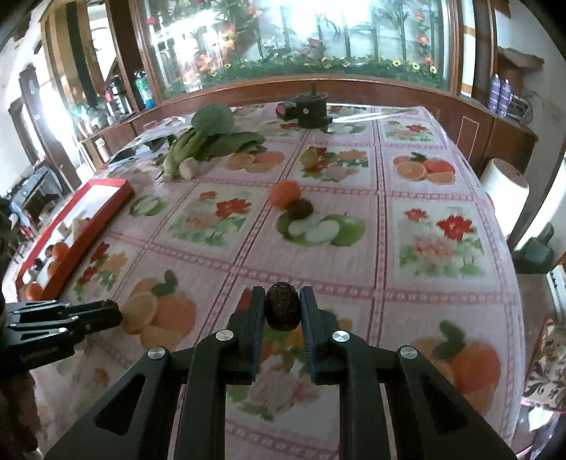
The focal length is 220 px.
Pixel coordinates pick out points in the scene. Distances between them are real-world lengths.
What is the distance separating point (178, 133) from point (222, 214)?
377 millimetres

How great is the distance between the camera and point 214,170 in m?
0.31

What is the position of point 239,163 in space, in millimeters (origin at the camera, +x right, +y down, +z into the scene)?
(-64, -98, 314)

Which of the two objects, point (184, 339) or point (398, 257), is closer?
point (184, 339)

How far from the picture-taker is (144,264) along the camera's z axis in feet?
0.67

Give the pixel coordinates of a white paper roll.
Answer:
[505,187]

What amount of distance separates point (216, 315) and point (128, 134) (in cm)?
164.1

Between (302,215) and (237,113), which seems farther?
(237,113)

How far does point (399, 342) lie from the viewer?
0.400 feet

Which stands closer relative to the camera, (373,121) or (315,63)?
(373,121)

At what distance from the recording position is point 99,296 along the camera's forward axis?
18.0cm

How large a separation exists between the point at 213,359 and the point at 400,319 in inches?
5.06

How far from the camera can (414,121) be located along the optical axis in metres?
0.34

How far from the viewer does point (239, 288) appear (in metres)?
0.18

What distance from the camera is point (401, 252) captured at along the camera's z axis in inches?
6.69

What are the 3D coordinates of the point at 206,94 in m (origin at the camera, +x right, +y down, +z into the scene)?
(-0.443, -0.794, 1.075)

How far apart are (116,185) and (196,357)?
1.284 ft

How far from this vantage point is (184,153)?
31.1 cm
